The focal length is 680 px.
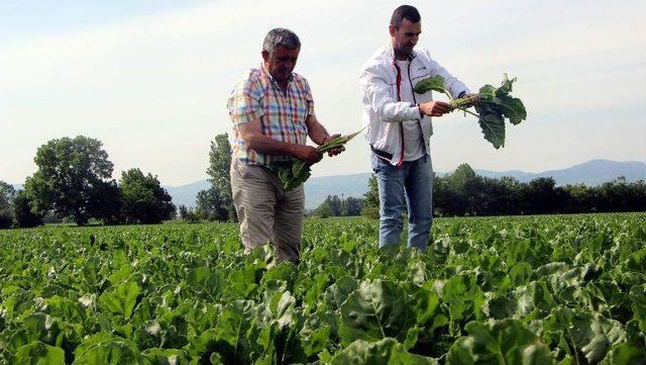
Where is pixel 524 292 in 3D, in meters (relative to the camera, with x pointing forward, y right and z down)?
(2.22, 0.65, 0.36)

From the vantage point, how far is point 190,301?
260 cm

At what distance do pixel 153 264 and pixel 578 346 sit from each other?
3937mm

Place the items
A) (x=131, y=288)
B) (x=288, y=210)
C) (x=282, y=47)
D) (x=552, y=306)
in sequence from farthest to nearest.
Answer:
(x=288, y=210) > (x=282, y=47) > (x=131, y=288) > (x=552, y=306)

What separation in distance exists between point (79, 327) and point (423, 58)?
4.12 meters

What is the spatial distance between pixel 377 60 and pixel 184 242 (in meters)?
8.61

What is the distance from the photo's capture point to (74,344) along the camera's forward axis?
2131 millimetres

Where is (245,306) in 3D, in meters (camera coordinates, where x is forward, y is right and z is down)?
(2.05, -0.23, 0.37)

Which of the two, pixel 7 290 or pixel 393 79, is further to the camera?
pixel 393 79

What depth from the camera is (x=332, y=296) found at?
2.42 metres

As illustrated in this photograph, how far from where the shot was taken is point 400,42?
5.51 metres

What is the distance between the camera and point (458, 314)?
7.13 ft

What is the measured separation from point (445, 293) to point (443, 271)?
426 millimetres

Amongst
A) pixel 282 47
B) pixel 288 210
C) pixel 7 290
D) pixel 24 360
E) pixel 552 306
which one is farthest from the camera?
pixel 288 210

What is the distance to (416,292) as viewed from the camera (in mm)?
2068

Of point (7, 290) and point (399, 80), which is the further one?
point (399, 80)

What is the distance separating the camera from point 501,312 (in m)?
2.10

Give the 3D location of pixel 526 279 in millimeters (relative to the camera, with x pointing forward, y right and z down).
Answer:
(2891, 861, 410)

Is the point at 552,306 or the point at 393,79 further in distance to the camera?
the point at 393,79

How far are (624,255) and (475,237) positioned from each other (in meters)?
2.86

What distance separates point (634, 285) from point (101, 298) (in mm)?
2096

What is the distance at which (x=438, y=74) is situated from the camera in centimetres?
584

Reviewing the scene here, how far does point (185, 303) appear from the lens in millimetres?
2529
